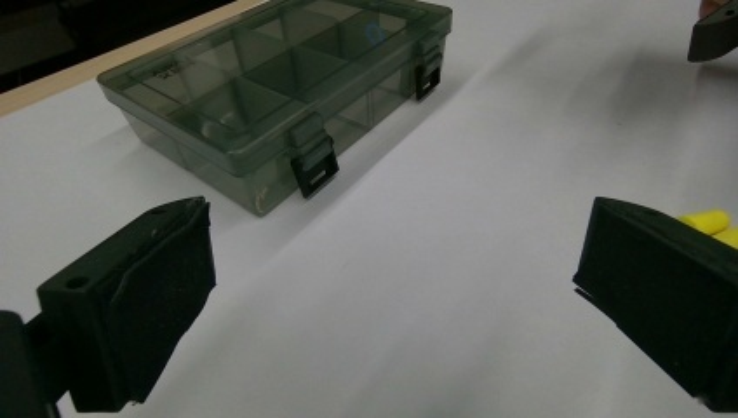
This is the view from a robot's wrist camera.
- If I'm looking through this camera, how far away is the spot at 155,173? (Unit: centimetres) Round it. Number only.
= 23
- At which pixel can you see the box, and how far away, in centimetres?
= 279,96, 20 cm
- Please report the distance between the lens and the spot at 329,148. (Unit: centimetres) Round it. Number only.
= 20
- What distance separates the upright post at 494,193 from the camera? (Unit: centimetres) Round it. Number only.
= Not found.
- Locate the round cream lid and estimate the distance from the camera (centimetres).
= Not in view.
